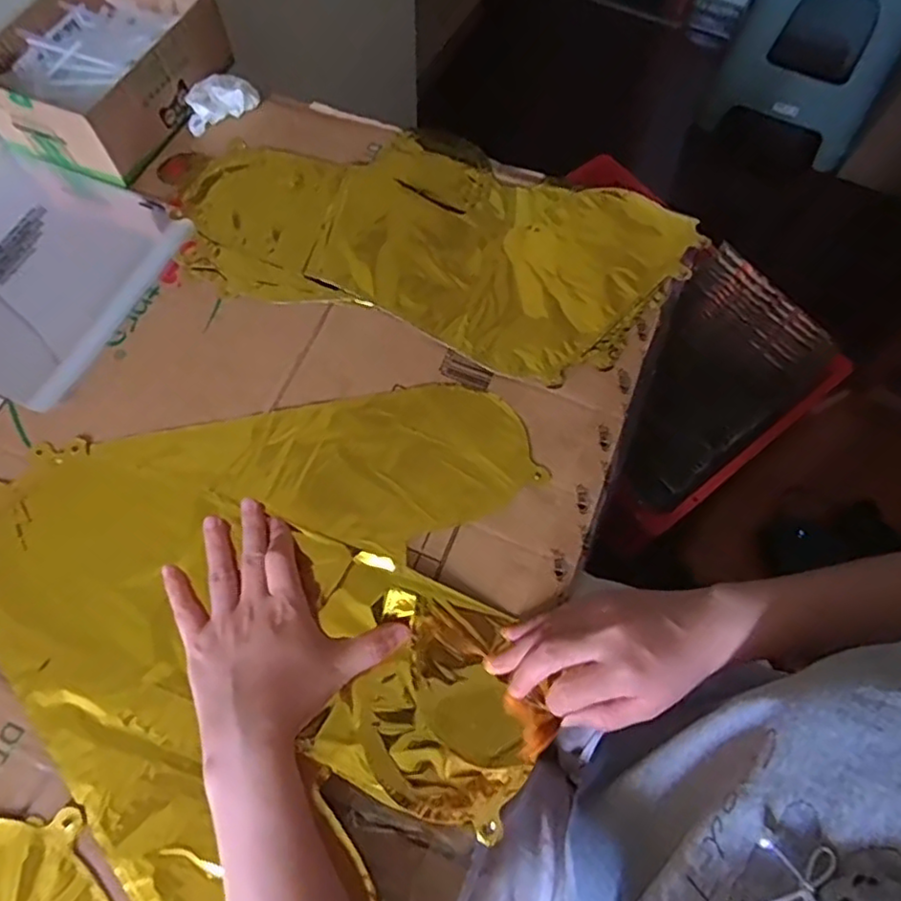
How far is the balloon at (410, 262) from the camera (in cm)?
52.6
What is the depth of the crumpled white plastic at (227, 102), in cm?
57.4
